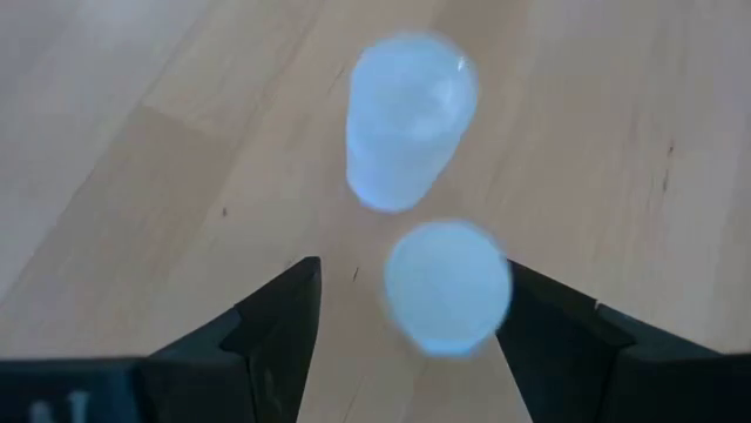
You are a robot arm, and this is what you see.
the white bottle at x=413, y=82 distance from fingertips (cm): 5
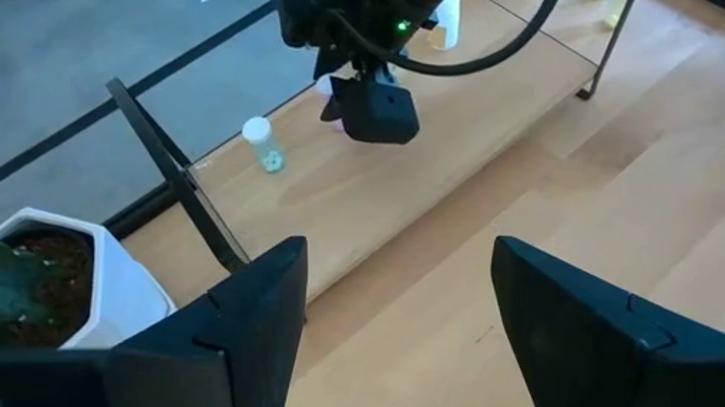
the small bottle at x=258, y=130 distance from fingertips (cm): 34
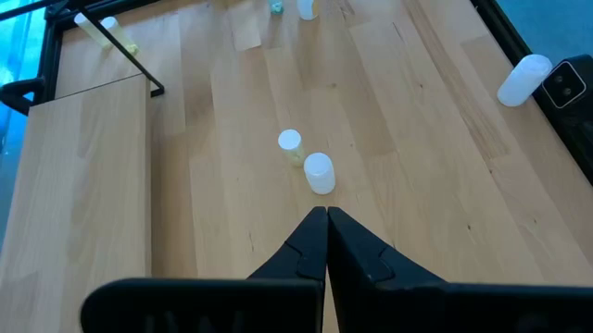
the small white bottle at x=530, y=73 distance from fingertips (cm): 36
